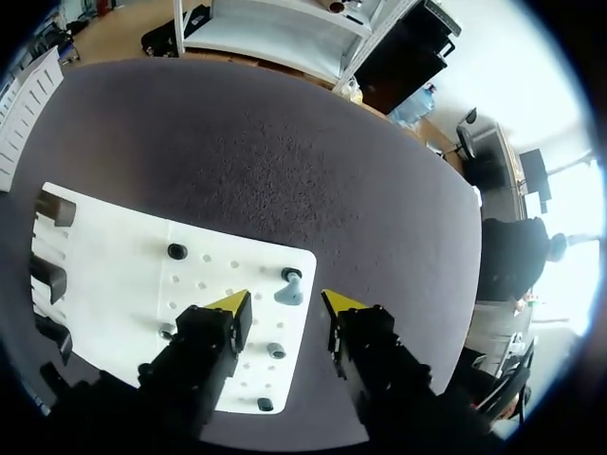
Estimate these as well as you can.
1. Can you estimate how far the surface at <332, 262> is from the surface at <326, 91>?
0.186 metres
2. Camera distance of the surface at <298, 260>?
0.147 metres
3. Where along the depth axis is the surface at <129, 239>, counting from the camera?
0.112 metres
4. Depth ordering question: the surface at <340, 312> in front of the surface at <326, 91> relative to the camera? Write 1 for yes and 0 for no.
1
